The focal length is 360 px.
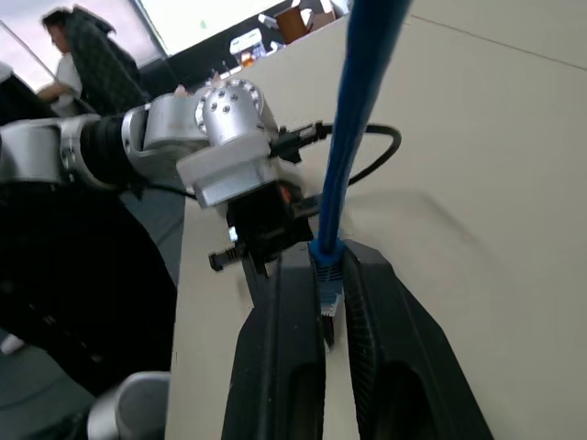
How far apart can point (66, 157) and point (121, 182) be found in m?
0.048

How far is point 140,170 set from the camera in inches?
11.86

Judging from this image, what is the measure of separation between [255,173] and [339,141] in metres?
0.131

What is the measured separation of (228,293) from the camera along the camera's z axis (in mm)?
283

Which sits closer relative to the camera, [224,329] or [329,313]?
[329,313]

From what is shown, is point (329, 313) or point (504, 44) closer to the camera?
point (329, 313)

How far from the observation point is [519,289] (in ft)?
0.635

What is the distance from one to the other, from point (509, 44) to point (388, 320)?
41.4 cm

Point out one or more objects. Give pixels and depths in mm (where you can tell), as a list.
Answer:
- person [68, 47]
- plug [327, 275]: 96 mm

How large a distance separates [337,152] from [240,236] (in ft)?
0.579

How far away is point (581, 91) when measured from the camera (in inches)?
10.92

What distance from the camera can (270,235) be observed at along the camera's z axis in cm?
23.7

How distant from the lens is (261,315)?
0.067 meters

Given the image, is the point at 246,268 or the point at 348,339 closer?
the point at 348,339

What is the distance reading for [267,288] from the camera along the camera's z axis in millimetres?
73

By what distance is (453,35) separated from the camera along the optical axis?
426mm

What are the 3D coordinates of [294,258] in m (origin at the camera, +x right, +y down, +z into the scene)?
(0.001, 0.009, 0.081)

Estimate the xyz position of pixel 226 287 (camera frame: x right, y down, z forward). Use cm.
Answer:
(-5.0, 5.4, 28.9)
